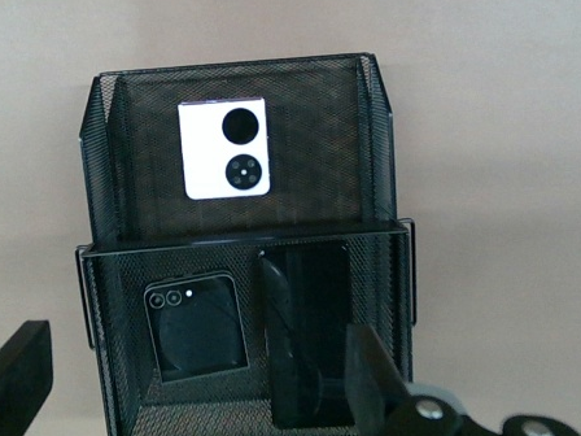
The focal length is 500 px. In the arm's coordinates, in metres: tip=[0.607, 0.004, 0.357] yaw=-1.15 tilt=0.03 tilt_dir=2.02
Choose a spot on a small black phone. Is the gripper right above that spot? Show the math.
Small black phone: pixel (196, 327)
Where the gripper would land: (231, 178)
Offset right in the picture ≈ -0.026 m
Offset up in the picture ≈ -0.105 m
Picture right, in the arm's axes = (cos(yaw), sin(yaw)) = (cos(-1.15), sin(-1.15)) = (0.408, -0.913)
Picture up, in the arm's axes = (-sin(yaw), cos(yaw)) = (0.913, 0.408)
Move = offset right × picture right + offset up × picture up = -0.026 × (0.408, -0.913) + (-0.105) × (0.913, 0.408) = (-0.106, -0.019) m
New position = tip + move = (0.607, 0.004) + (-0.106, -0.019) = (0.501, -0.015) m
Length of the move = √((-0.106)² + (-0.019)²) = 0.108 m
Lined up (within 0.02 m)? 0.108 ≥ 0.02, so no
